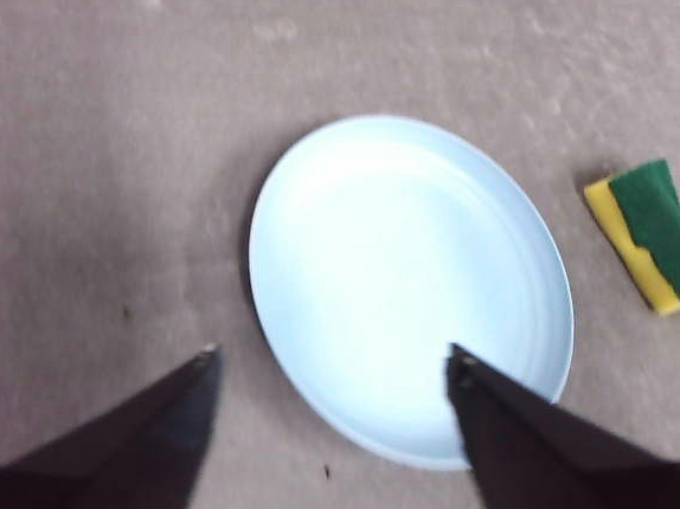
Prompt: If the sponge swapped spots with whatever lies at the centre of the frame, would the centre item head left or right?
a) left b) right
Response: b

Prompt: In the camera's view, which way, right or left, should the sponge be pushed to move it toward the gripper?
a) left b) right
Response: a

